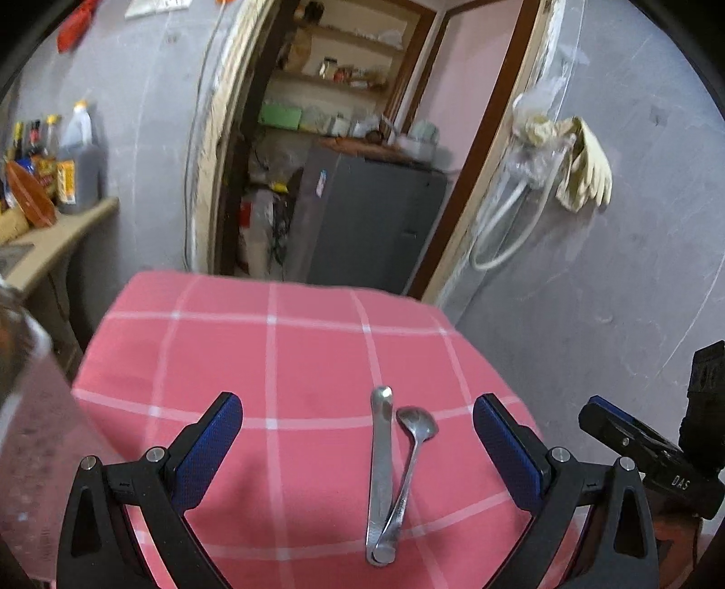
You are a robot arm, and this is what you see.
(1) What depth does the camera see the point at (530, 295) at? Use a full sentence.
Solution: The point at (530, 295) is at a depth of 66.5 cm.
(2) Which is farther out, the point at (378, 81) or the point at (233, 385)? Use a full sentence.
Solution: Between the point at (378, 81) and the point at (233, 385), the greater distance from the camera belongs to the point at (378, 81).
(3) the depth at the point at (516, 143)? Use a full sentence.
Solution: By my estimate, the point at (516, 143) is 55.8 cm from the camera.
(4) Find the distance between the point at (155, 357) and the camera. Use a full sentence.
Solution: By my estimate, the point at (155, 357) is 20.5 cm from the camera.
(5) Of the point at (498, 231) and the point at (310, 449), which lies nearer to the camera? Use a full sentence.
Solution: Measured from the camera, the closer of the point at (498, 231) and the point at (310, 449) is the point at (310, 449).
